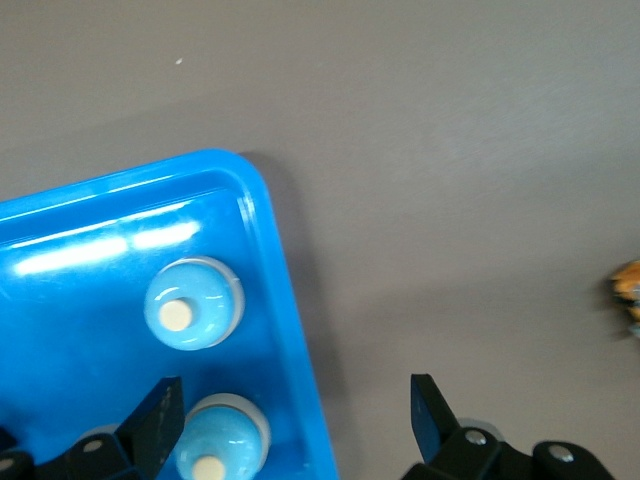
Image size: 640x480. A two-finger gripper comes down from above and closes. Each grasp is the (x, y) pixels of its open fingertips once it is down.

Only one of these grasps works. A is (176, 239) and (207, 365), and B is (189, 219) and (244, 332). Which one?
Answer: A

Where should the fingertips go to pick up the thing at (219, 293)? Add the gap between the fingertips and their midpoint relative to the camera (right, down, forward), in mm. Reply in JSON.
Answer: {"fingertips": [[165, 248], [229, 354]], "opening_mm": 85, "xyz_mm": [-85, 41, 264]}

